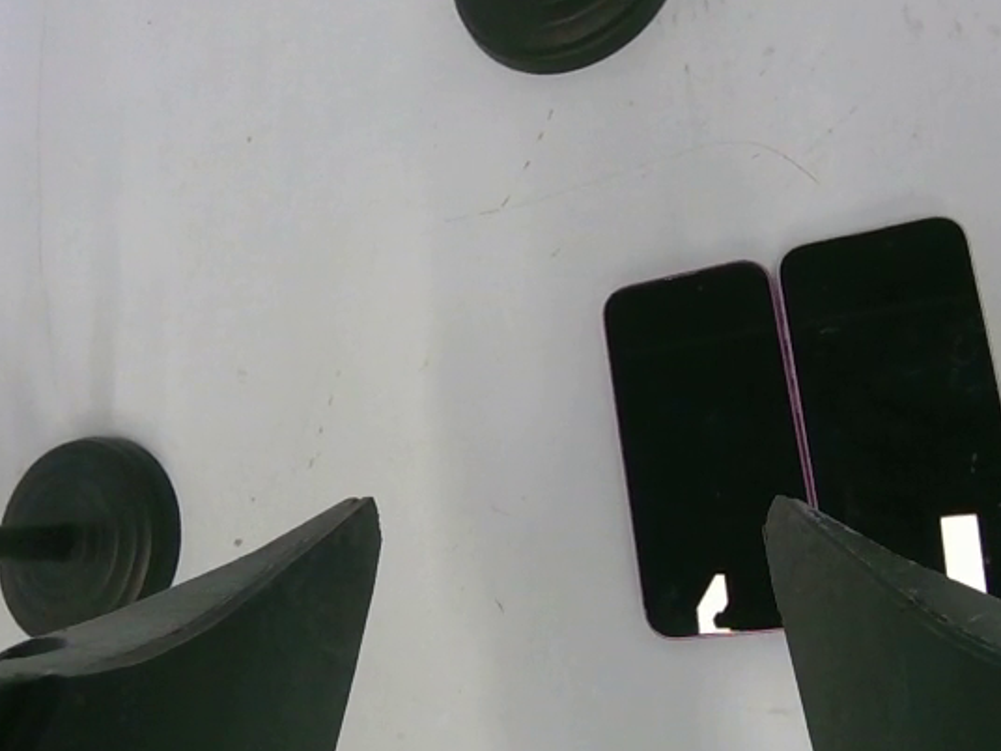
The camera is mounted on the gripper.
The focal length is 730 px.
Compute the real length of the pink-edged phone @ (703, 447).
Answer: ~14.4 cm
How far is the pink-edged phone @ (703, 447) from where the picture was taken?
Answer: ~29.1 cm
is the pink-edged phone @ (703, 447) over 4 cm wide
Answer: yes
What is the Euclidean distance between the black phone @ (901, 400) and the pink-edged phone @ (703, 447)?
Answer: ~7.5 cm
